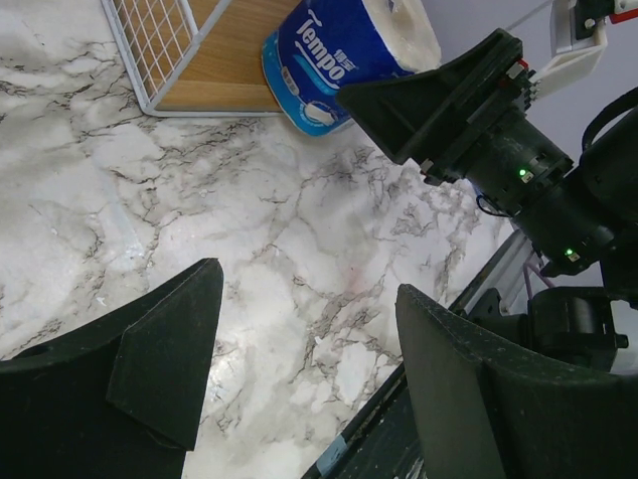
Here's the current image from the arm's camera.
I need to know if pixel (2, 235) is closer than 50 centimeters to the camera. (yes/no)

yes

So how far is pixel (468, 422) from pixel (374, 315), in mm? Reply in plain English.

The distance separating pixel (468, 422) and pixel (374, 315) is roughly 309 millimeters.

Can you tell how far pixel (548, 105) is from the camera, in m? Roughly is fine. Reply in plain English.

The camera sees pixel (548, 105) at a depth of 0.59 meters.

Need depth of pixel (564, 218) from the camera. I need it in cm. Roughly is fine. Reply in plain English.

From where the picture was taken, pixel (564, 218) is about 25 centimeters away.

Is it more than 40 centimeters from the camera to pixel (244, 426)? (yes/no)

no

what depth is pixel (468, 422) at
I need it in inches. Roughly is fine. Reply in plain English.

In this image, the depth of pixel (468, 422) is roughly 3 inches.

